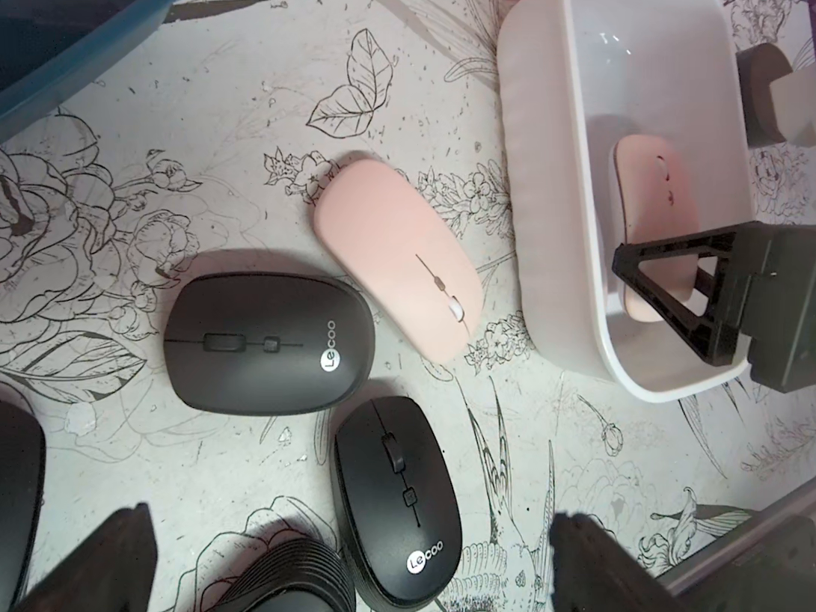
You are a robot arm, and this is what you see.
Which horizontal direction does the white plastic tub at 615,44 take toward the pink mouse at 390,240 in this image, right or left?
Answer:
left
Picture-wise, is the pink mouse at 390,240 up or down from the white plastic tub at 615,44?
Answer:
down
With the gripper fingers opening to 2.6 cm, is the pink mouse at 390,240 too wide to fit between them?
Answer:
Yes
